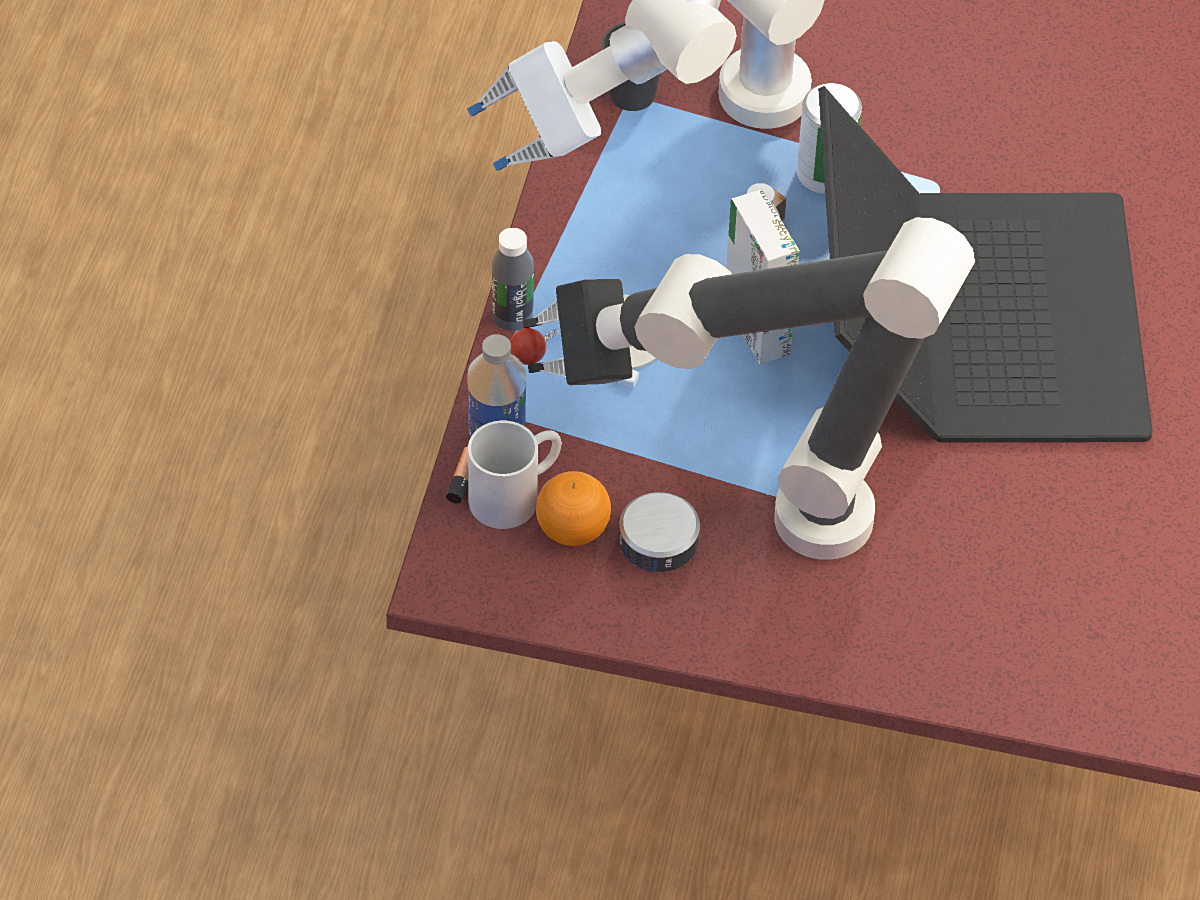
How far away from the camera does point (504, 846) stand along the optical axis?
4.707m

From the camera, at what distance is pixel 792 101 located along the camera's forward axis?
4560 millimetres

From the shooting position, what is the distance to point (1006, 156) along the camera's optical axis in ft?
14.967

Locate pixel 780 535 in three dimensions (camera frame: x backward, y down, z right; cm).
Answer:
(-422.4, 9.1, 19.1)

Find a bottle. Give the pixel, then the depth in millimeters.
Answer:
(496, 385), 4193 millimeters

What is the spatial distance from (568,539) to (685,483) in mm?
164

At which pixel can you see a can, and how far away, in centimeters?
(659, 532), 418.9 centimeters

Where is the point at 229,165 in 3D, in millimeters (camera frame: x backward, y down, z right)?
(-5342, -381, -497)

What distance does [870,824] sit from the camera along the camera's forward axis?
15.533 ft

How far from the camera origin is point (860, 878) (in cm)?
468.9

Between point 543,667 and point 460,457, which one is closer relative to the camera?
point 460,457

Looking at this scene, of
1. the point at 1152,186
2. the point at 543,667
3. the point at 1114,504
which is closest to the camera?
the point at 1114,504

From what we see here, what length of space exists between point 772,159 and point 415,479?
74.2 centimetres

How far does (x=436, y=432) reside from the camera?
5.076m

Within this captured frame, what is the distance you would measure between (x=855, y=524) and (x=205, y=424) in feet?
3.855

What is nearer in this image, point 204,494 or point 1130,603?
point 1130,603

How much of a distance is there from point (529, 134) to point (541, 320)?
1185 mm

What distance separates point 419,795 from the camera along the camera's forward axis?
186.91 inches

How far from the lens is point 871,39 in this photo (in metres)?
4.668
